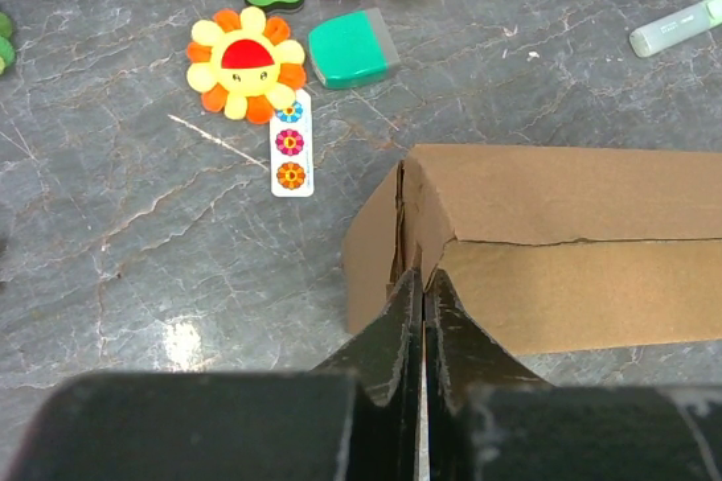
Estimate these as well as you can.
How far would the fingers have to move in a straight line to touch the pale green highlighter pen located at [665, 32], in cm? -> 35.7
Measure the gap from the fingertips to the plain brown corrugated cardboard box located at [530, 233]. [cm] -> 3.5
